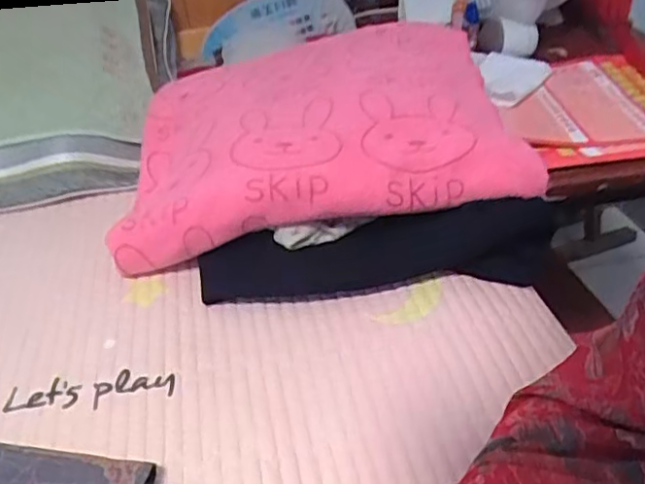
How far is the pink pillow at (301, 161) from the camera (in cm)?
54.6
